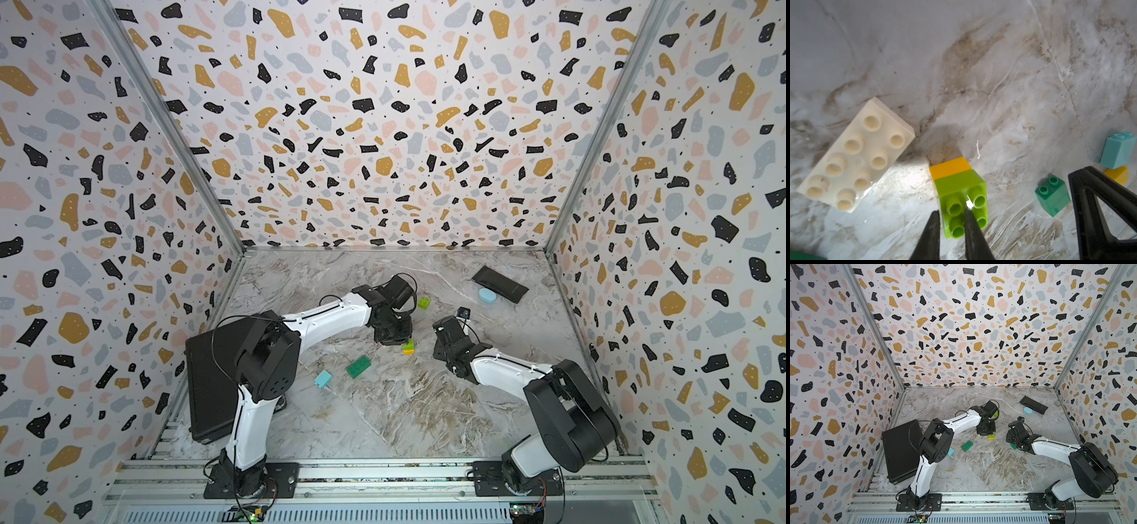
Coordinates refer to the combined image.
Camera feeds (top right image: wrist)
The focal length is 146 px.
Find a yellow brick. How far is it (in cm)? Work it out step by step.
Pixel: (950, 167)
Edges: (930, 174), (968, 162)
Size in the image = √((968 − 930)² + (174 − 162)²) = 40 px
Physical size ≈ 3.0 cm
Depth = focal length × physical size / size in the image = 146 × 3.0 / 40 = 10.9 cm
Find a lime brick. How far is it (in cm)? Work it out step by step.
Pixel: (961, 193)
Edges: (940, 208), (986, 199)
Size in the image = √((986 − 940)² + (208 − 199)²) = 47 px
Physical size ≈ 3.0 cm
Depth = focal length × physical size / size in the image = 146 × 3.0 / 47 = 9.3 cm
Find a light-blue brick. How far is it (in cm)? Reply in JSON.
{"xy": [1117, 150], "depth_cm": 18.8}
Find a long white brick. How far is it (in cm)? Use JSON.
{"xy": [855, 157], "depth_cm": 8.4}
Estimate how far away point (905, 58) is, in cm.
9.4
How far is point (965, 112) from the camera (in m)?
0.119
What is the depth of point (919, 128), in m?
0.110
